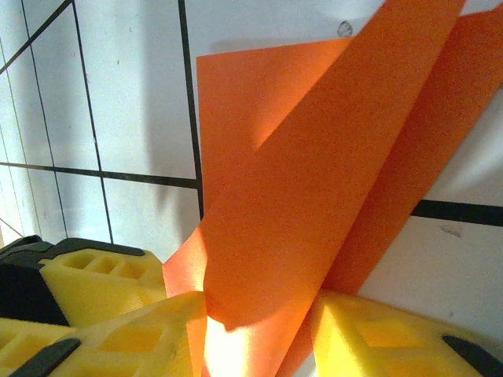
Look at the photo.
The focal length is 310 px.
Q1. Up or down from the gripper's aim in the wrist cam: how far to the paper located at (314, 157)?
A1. 0.047 metres up

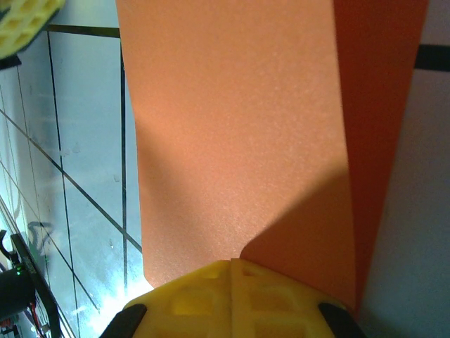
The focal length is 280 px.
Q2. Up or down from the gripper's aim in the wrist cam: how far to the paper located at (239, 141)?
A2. 0.046 metres up

